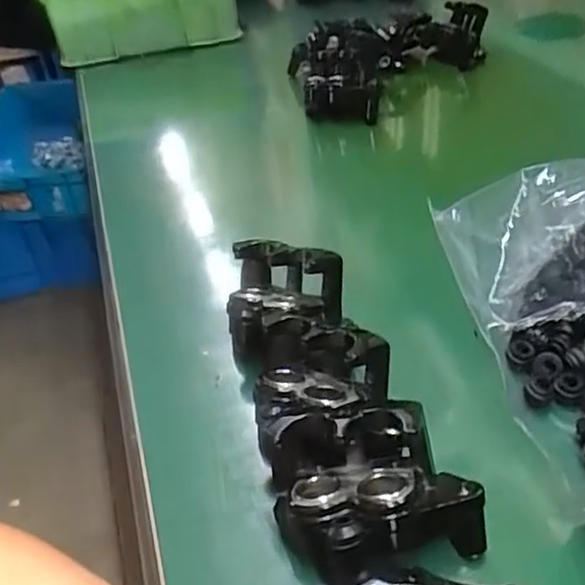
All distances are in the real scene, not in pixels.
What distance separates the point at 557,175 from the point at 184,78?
0.77 meters

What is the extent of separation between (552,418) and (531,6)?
116.2cm

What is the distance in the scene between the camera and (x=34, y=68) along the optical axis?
182.8 cm

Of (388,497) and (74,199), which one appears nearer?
(388,497)

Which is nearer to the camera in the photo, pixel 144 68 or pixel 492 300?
pixel 492 300

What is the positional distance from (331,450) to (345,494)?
28mm

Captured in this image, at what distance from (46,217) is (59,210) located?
1.76 inches

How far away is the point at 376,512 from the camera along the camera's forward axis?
0.30m

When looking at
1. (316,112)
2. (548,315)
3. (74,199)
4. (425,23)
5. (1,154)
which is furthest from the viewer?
(1,154)

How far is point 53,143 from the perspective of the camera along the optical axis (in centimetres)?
164.3

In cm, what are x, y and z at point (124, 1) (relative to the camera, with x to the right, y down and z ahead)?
(-23.3, -40.4, 90.9)

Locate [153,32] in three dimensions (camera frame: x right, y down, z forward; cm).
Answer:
(-20.0, -37.6, 94.3)

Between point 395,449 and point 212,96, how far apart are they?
843 millimetres

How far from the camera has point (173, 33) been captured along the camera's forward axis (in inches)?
37.68

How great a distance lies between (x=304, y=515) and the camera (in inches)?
12.21

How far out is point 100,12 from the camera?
92.3 cm

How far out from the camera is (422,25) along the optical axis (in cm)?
82.6

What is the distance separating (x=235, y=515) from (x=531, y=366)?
205 millimetres

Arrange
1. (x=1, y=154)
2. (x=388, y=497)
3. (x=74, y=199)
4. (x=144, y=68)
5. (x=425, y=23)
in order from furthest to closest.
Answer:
1. (x=1, y=154)
2. (x=74, y=199)
3. (x=144, y=68)
4. (x=425, y=23)
5. (x=388, y=497)

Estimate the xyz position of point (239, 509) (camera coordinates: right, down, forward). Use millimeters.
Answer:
(-29, 120, 352)

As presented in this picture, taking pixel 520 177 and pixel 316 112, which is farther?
pixel 316 112

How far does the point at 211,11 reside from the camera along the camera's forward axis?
0.96m

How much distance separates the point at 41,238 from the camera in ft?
5.22
